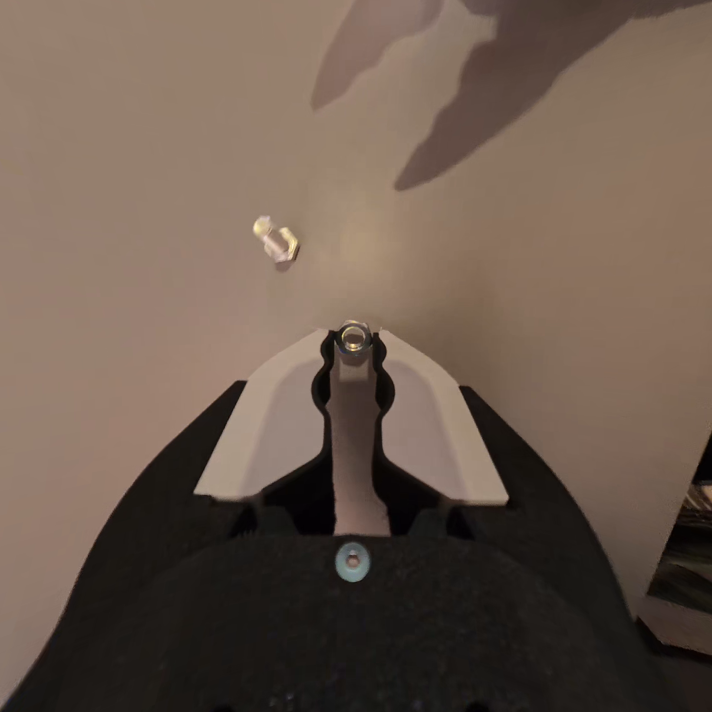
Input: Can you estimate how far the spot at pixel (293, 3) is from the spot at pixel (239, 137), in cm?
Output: 7.2 cm
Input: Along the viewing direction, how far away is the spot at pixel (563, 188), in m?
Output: 0.166 m
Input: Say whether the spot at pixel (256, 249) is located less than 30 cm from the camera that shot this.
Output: Yep
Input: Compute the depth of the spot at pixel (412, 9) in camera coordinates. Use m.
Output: 0.155 m
